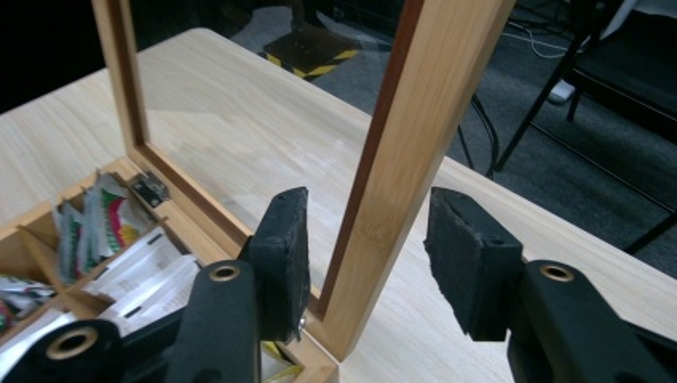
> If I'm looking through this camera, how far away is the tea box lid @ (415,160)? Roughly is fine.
Approximately 11 cm.
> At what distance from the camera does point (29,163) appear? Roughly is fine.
Approximately 37 cm.
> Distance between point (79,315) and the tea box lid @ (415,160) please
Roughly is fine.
Approximately 22 cm.
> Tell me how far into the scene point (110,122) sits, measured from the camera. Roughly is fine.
Approximately 41 cm.
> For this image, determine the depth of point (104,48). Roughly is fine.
Approximately 22 cm.
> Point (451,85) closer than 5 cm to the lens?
Nope.
